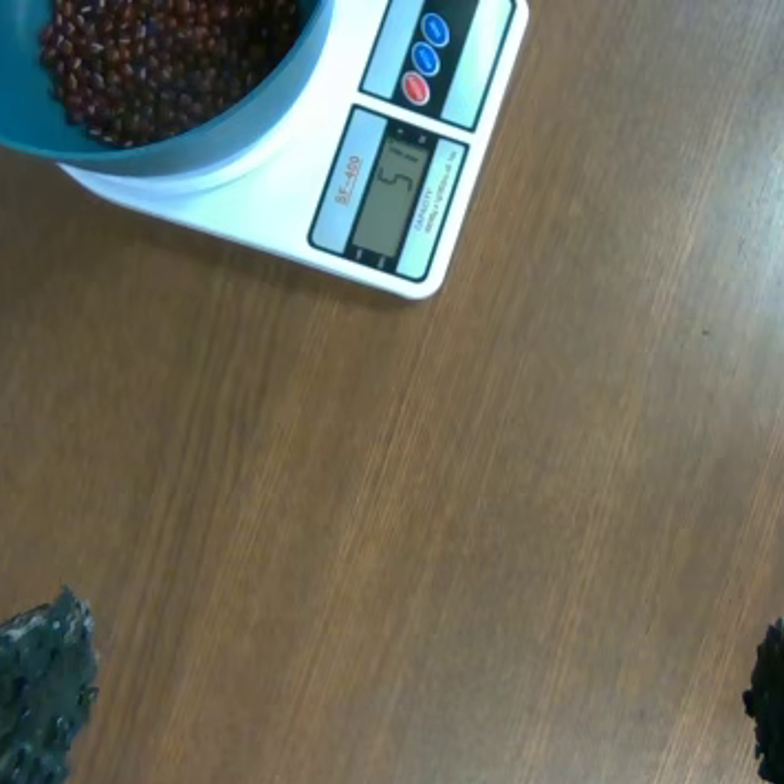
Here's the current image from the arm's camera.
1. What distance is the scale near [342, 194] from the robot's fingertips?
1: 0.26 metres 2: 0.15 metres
1
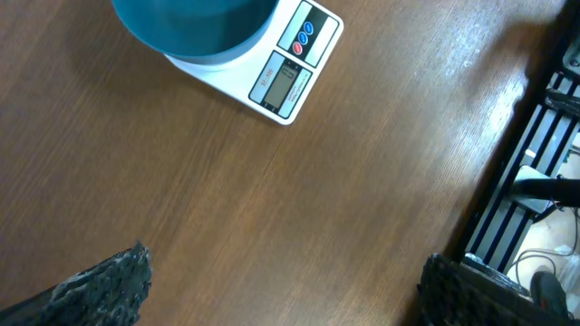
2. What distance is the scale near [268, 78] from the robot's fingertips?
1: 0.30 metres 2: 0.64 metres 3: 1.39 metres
1
